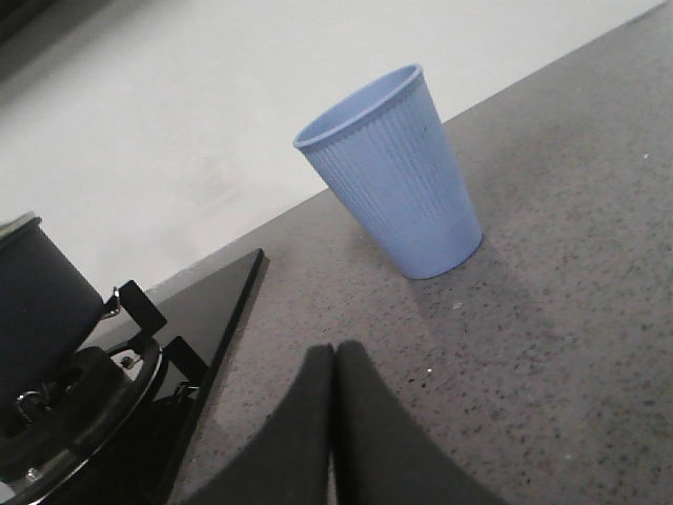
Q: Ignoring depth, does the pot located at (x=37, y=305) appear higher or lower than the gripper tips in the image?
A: Higher.
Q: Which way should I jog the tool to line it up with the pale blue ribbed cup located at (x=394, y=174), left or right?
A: Right.
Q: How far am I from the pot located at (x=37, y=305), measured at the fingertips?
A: Around 0.296 m.
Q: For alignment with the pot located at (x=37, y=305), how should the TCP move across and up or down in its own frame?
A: Left: 0.197 m / down: 0.088 m.
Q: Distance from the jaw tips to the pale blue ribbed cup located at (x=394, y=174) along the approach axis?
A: Around 0.164 m.
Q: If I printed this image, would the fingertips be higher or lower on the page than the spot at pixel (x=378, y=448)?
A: Higher.
